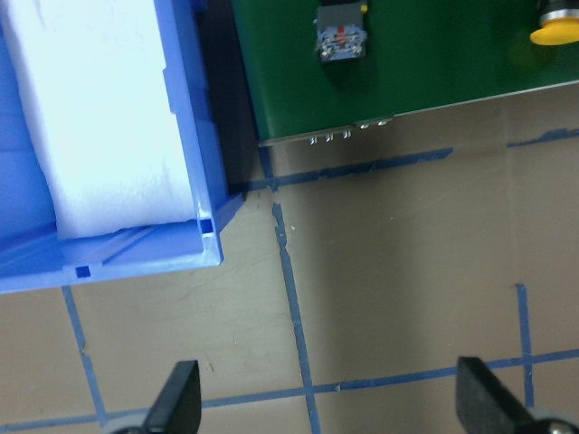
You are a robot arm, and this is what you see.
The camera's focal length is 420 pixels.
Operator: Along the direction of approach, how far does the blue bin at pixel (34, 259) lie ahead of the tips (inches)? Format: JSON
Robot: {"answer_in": 7}
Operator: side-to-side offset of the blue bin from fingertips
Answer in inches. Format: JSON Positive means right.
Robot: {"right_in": -9}
